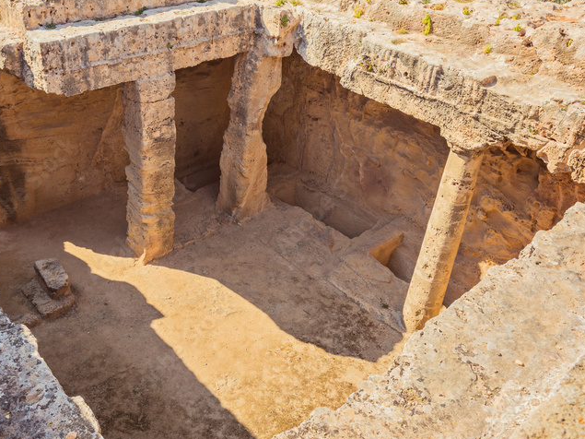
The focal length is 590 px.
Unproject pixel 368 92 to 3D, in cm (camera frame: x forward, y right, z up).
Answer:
(718, 88, 151)

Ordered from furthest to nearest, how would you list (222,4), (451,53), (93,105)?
(93,105) > (222,4) > (451,53)

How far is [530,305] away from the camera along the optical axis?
12.5ft

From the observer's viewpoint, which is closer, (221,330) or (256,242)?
(221,330)

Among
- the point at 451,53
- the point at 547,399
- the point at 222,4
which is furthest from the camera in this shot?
the point at 222,4

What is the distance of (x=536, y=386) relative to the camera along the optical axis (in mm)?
3385

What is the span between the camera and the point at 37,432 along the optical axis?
2.61 meters

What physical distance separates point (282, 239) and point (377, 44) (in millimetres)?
3894

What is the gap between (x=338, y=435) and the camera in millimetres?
3322

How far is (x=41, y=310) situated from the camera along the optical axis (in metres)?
7.89

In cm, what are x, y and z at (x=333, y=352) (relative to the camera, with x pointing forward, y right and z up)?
(813, 54, -182)

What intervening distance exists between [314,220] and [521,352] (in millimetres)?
6784

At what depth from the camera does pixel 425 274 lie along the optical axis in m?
7.81

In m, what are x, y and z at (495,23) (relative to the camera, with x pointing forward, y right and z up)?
(6.72, 2.18, 2.13)

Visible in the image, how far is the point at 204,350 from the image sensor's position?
778 cm

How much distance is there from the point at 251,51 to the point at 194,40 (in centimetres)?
106

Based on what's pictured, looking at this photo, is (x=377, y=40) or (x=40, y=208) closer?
(x=377, y=40)

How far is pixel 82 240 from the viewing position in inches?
370

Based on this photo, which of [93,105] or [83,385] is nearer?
[83,385]

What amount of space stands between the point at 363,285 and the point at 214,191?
11.0 ft

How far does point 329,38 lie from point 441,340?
4.86 m

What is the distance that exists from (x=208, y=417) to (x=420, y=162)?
5.35 m

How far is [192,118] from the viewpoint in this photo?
10885 mm
